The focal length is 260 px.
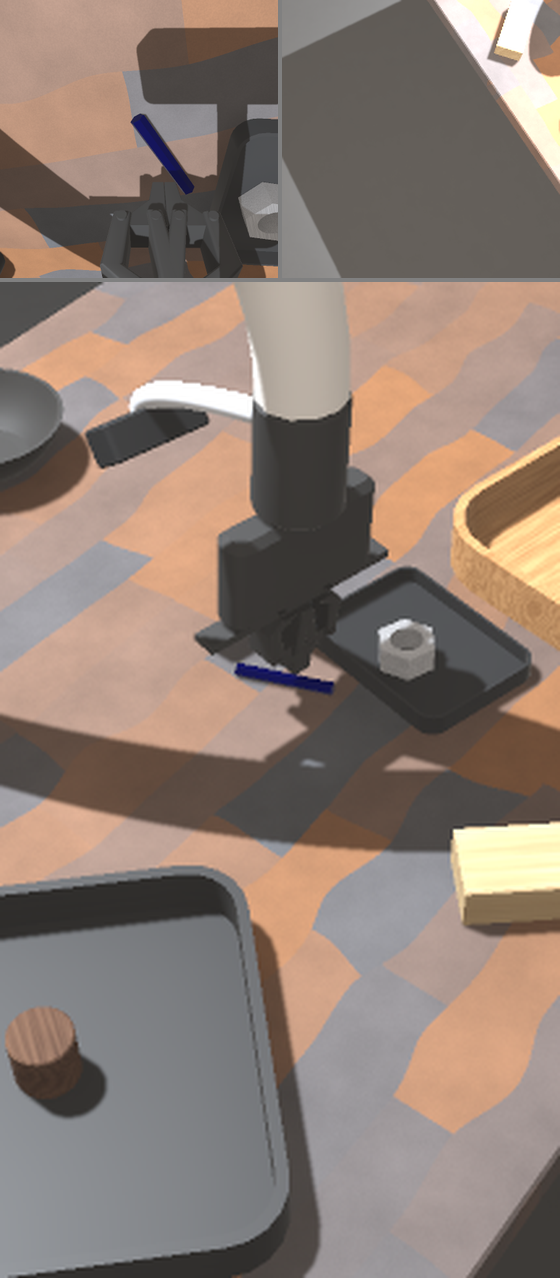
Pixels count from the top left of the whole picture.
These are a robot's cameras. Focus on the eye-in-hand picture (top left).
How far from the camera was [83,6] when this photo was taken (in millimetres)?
111

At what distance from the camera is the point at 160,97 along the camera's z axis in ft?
0.442

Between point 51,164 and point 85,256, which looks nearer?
point 51,164

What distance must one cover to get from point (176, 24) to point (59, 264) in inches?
8.59

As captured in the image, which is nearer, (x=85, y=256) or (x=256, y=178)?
(x=256, y=178)

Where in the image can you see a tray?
[277,169]

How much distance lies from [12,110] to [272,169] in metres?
0.151

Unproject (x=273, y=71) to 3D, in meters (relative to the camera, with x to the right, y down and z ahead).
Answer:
(0.063, -0.032, 0.124)

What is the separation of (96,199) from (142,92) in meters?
0.088

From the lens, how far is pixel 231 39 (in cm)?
11.7

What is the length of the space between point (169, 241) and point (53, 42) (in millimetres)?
100

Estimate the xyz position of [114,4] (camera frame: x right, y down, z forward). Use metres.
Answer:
(-0.010, -0.056, 0.110)

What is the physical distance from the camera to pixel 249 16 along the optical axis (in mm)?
111

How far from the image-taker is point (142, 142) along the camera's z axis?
152 millimetres

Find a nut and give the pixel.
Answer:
[268, 203]

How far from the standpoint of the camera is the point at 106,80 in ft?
0.427

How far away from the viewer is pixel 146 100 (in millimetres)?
136

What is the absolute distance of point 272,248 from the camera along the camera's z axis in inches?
7.94
